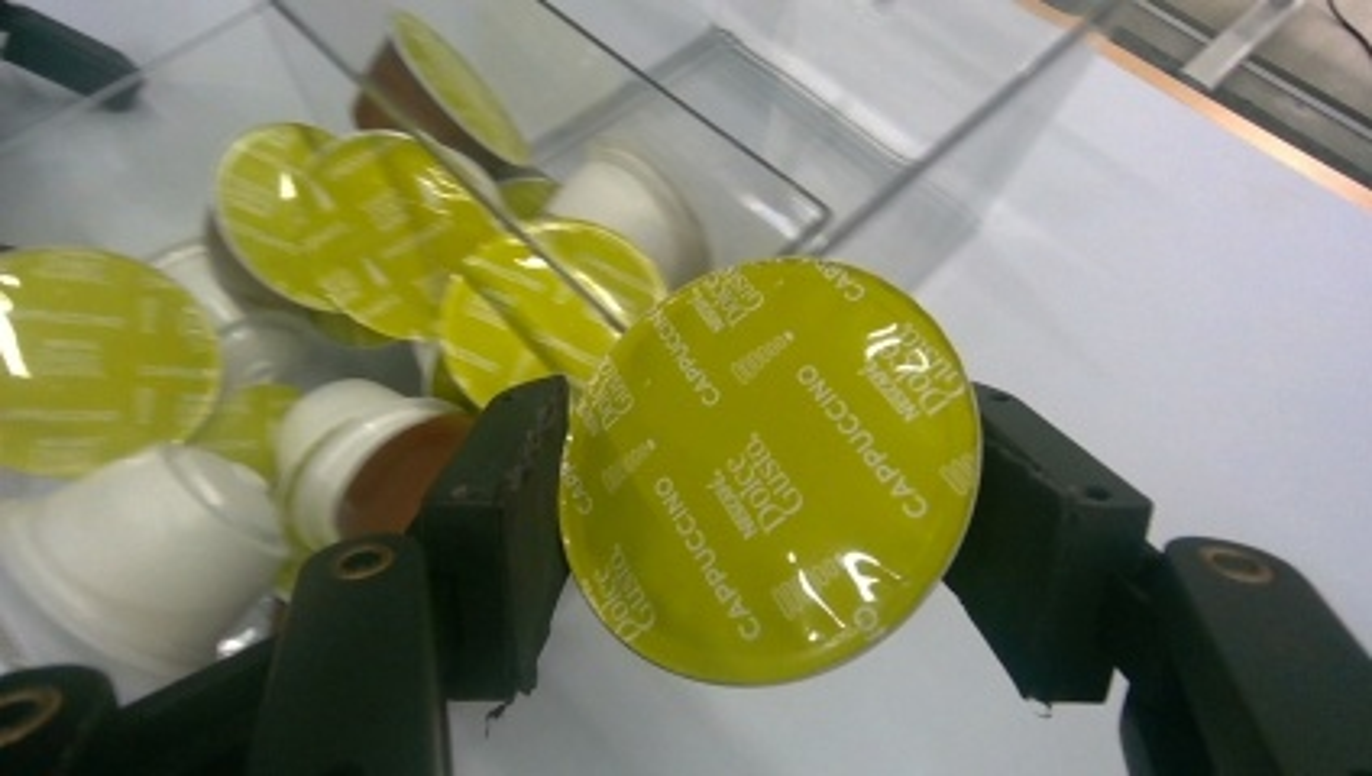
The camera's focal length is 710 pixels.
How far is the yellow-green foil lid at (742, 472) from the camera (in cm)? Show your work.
True span ≈ 4.7 cm
Opposite edges: (564, 472), (975, 472)
Apparent span = 975 − 564 = 411 px
Distance = focal length × true span / apparent span = 710 × 4.7 / 411 = 8.1 cm
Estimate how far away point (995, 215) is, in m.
0.297
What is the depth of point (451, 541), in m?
0.068
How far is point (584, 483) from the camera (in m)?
0.085
